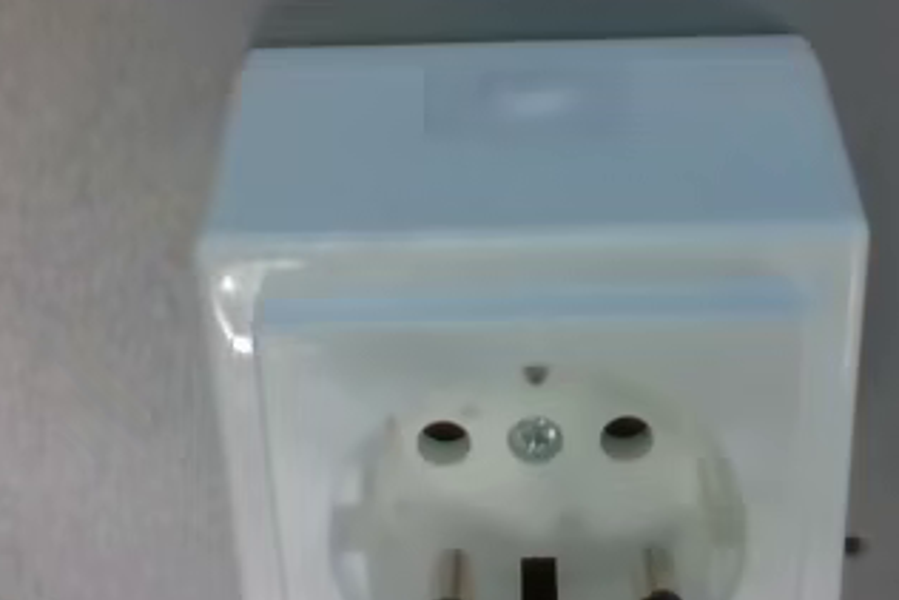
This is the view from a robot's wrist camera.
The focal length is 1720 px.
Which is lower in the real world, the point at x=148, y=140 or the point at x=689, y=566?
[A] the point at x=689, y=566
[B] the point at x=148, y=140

B

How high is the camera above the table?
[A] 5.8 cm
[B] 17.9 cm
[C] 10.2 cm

B

